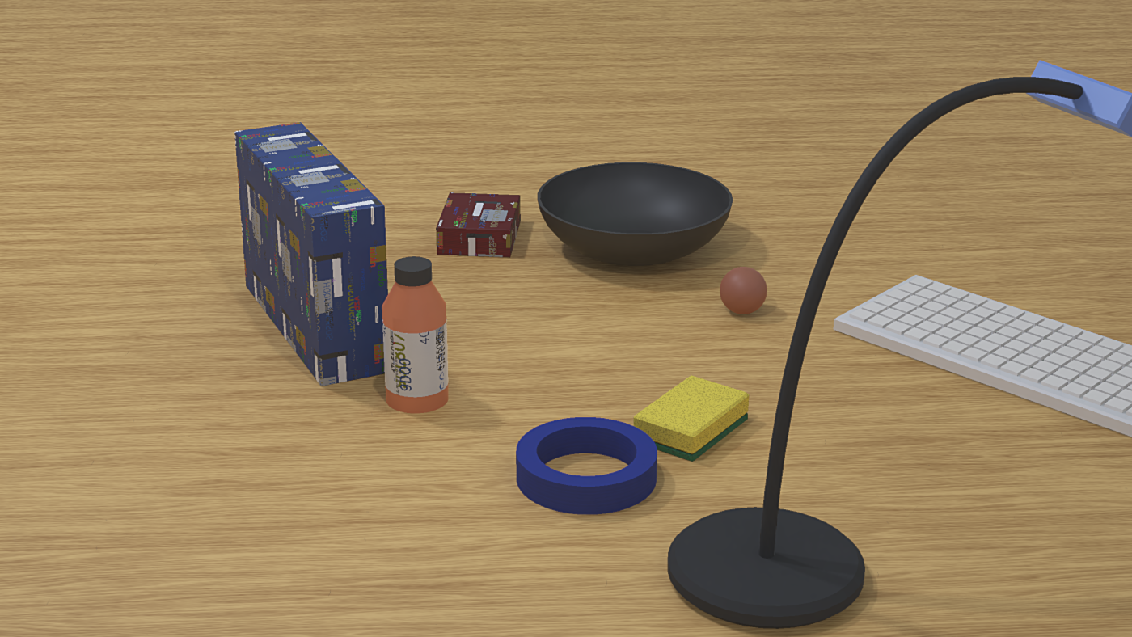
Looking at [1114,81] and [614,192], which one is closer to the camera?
[614,192]

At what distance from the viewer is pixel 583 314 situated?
1694 mm

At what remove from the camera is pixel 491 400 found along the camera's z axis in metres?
1.54

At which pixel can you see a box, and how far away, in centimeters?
(314,251), 151.1 centimeters

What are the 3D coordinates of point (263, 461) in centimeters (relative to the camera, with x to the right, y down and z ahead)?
(-23.3, 11.0, 145.1)

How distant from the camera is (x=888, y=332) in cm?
163.1

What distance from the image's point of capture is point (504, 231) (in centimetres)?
179.7

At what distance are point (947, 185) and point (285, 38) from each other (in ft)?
3.04

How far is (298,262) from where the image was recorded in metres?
1.56

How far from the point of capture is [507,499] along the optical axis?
4.599 ft

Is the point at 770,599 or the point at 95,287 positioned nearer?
the point at 770,599

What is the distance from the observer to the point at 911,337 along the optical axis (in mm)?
1620

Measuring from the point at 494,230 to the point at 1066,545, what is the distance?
0.67 m

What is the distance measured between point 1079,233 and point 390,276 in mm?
687

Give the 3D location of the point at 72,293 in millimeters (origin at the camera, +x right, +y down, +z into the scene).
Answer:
(-455, -23, 1729)

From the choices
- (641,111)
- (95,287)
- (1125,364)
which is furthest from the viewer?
(641,111)

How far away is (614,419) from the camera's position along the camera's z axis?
4.804 ft

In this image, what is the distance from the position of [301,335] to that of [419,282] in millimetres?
158
